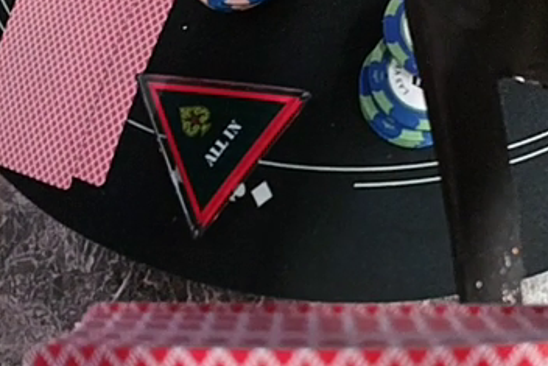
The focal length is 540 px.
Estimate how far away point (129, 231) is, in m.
0.207
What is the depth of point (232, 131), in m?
0.198
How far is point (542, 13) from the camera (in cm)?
7.3
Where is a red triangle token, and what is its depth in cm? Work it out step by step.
Location: (212, 137)
Endpoints: (209, 226), (223, 83)
Apparent size = √((223 − 209)² + (226 − 83)²) = 144 px
Actual size ≈ 5.5 cm
Distance = focal length × actual size / apparent size = 540 × 5.5 / 144 = 20.6 cm
